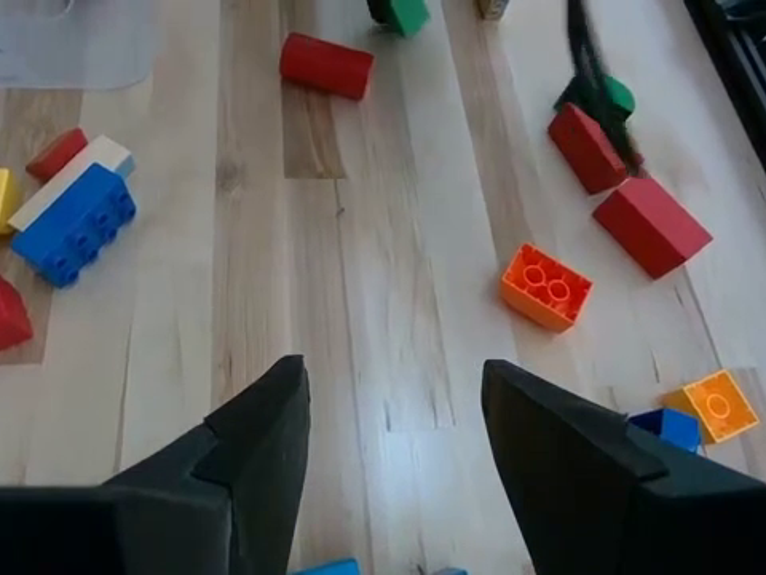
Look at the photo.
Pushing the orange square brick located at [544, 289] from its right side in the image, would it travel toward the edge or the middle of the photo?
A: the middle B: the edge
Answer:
A
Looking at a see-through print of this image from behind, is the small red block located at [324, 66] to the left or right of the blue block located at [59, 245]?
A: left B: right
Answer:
A
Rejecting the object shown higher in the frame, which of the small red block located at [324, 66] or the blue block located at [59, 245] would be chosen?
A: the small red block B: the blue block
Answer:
B
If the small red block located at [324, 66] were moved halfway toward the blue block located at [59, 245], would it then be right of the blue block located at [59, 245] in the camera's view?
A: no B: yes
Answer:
B
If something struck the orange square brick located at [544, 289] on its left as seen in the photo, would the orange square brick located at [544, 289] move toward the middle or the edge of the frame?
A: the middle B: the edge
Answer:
B
